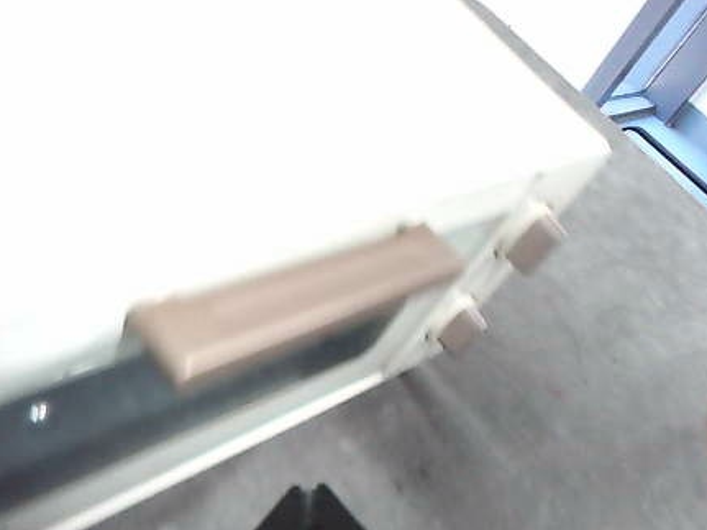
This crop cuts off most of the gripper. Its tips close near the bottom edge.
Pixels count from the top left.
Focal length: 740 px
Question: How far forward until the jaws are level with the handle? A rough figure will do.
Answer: 12 cm

